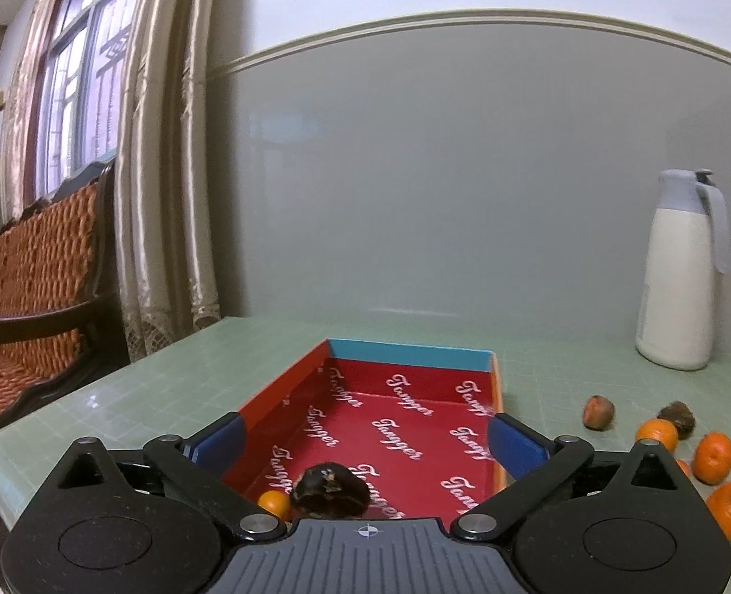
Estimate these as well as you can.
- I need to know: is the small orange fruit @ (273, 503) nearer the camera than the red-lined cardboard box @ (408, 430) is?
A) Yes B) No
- A) Yes
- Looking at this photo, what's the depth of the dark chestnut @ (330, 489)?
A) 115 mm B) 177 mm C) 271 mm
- B) 177 mm
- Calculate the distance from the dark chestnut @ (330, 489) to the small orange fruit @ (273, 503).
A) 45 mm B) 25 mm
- A) 45 mm
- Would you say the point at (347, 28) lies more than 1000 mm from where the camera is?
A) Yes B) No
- B) No
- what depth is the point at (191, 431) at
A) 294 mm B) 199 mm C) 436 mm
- A) 294 mm
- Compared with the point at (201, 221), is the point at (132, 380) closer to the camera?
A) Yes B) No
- A) Yes
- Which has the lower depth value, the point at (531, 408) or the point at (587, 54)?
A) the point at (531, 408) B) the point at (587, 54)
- A) the point at (531, 408)
